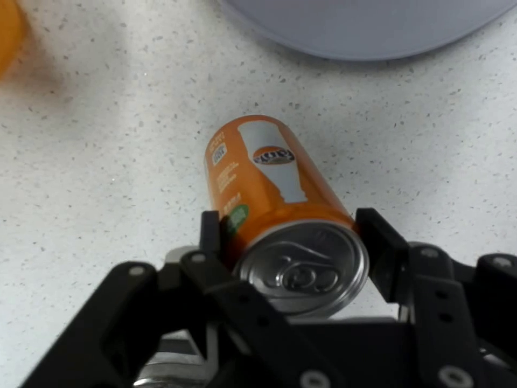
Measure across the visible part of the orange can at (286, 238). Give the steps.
Actual size ≈ 10.5 cm
Endpoints: (215, 135), (336, 310)
Size in pixels = √((336 - 215)² + (310 - 135)²) = 213 px
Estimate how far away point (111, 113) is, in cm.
23.2
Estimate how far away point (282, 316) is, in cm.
8.6
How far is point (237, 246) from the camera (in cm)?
14.7
